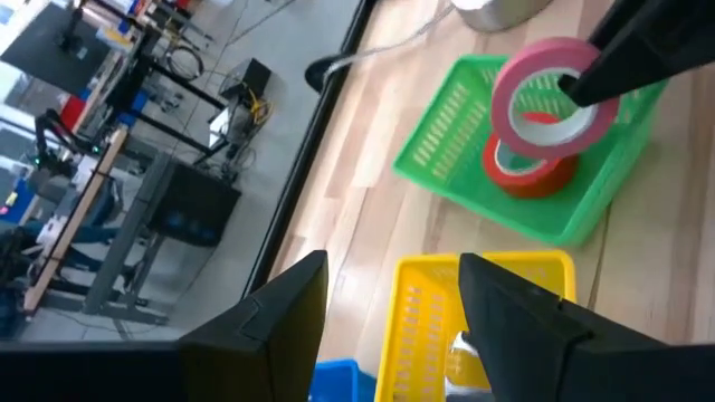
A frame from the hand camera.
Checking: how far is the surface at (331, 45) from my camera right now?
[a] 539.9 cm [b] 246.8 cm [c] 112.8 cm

[b]

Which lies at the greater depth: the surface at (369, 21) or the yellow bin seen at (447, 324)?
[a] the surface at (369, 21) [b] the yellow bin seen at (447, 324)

[a]

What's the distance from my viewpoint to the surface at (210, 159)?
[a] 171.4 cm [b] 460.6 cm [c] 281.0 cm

[c]

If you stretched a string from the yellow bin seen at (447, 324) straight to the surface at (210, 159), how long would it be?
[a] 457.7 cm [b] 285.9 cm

[b]

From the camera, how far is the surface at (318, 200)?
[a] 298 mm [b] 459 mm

[b]

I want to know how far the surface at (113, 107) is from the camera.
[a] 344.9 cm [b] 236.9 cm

[b]

